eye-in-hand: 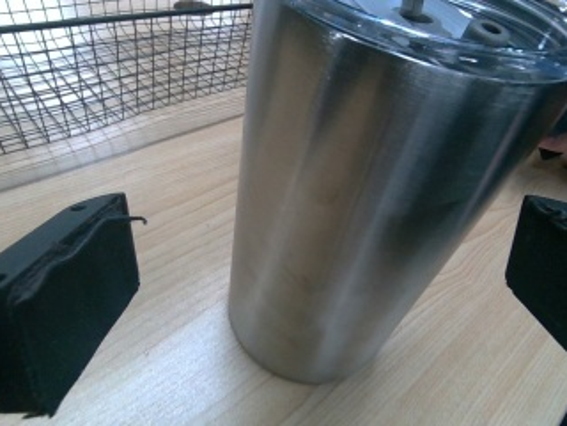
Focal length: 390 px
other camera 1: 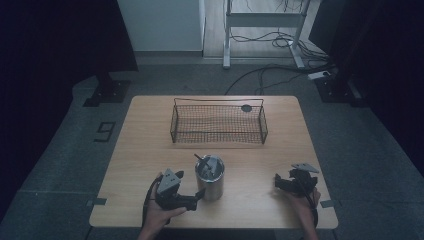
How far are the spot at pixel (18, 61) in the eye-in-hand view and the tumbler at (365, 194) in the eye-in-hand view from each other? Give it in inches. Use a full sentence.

Between the spot at pixel (18, 61) in the eye-in-hand view and the tumbler at (365, 194) in the eye-in-hand view, the distance is 14.2 inches.

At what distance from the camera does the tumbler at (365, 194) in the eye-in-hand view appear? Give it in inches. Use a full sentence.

The camera sees the tumbler at (365, 194) in the eye-in-hand view at a depth of 4.0 inches.

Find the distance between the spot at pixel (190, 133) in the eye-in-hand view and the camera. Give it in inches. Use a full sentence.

In camera coordinates, the spot at pixel (190, 133) in the eye-in-hand view has a depth of 11.9 inches.

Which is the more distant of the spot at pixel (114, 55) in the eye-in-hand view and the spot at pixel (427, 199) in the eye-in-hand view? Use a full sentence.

Of the spot at pixel (114, 55) in the eye-in-hand view and the spot at pixel (427, 199) in the eye-in-hand view, the more distant from the viewpoint is the spot at pixel (114, 55) in the eye-in-hand view.

